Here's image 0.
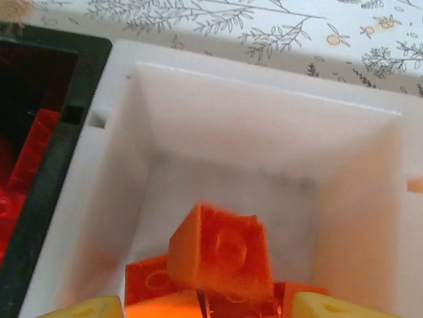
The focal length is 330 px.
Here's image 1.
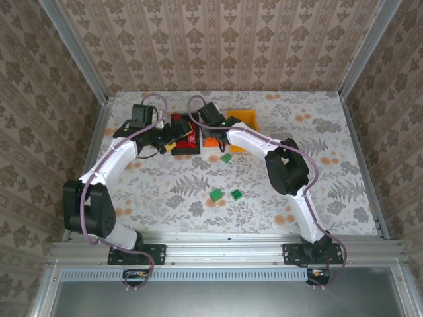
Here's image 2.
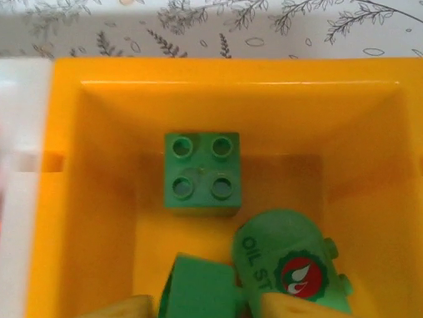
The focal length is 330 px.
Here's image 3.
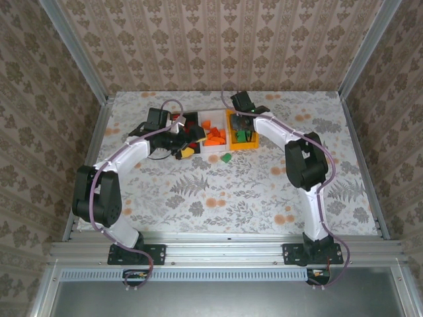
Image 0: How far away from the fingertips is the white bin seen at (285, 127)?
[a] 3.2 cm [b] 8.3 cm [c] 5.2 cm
b

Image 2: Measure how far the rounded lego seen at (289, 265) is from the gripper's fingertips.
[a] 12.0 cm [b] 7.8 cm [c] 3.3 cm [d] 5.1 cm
d

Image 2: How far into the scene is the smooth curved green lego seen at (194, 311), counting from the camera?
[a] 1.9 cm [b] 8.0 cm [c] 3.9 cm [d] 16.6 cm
b

